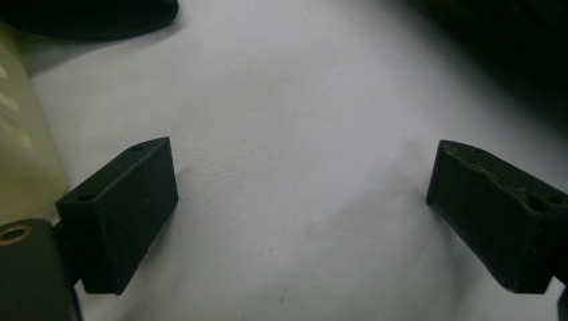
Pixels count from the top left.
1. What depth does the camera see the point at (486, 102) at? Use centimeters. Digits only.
12.2
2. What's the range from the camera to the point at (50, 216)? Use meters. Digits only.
0.090
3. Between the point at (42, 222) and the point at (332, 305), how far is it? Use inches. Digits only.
3.0
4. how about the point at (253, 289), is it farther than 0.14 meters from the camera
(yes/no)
no
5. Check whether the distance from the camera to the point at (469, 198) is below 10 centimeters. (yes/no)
yes
